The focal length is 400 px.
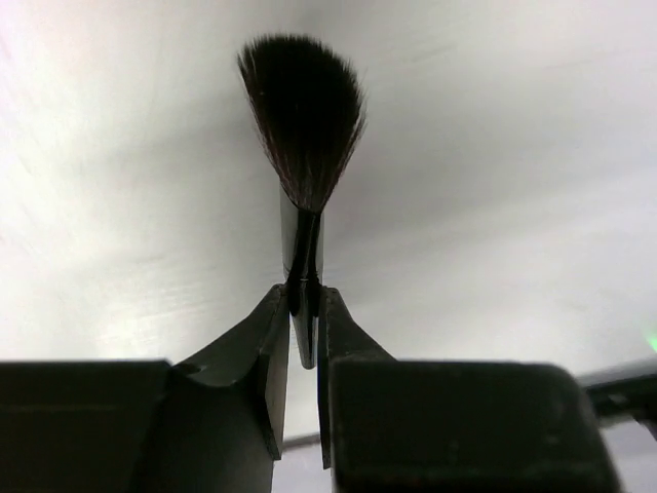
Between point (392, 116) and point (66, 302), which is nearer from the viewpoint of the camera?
point (392, 116)

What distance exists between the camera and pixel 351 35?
109 mm

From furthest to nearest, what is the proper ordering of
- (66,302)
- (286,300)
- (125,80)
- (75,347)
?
(75,347)
(66,302)
(286,300)
(125,80)

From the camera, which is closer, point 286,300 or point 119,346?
point 286,300

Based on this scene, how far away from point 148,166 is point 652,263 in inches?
9.30

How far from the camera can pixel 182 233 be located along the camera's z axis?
0.151 metres

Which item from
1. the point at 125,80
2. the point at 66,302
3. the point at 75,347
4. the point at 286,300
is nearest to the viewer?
the point at 125,80

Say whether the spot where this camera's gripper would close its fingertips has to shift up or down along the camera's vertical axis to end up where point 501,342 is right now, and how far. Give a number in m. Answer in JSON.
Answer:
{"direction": "down", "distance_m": 0.038}

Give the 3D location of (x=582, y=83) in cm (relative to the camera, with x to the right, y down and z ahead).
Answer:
(8.4, -5.3, 12.7)

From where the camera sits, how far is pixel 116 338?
192mm

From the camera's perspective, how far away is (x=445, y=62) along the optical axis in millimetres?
117

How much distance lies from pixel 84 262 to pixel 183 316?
4.9 cm

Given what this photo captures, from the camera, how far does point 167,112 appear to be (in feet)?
0.387

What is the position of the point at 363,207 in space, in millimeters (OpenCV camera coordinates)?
(16, -16, 153)

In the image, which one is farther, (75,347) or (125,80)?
(75,347)

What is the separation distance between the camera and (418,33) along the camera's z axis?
11.1 cm

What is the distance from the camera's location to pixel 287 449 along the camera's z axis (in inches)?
12.41

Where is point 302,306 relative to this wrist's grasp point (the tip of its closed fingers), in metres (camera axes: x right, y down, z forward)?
(-0.001, 0.004, -0.003)

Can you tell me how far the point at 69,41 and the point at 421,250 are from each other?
0.139 m

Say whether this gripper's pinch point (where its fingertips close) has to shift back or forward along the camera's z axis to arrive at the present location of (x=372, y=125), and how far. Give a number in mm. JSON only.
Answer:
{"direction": "back", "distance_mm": 20}

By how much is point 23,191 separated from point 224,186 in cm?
6.5

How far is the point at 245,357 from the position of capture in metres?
0.082

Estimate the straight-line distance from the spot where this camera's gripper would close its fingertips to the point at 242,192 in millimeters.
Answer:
44

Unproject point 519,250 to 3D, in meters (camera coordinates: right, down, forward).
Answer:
(0.090, 0.000, 0.181)

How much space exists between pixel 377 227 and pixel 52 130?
0.372ft

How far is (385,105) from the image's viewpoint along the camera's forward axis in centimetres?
12.5

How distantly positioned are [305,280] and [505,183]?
8.5 cm
